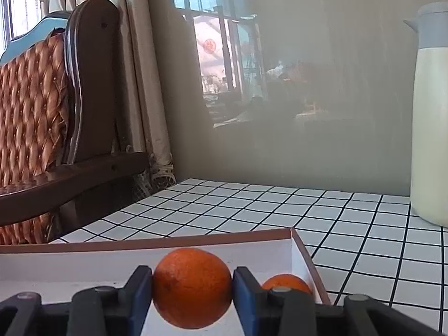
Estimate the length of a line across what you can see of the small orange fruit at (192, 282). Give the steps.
Actual span ≈ 3.2 cm
Edges: (192, 248), (192, 329)
Apparent span = 329 - 248 = 81 px
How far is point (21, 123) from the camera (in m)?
0.724
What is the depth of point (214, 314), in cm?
12.5
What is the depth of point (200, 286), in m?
0.125
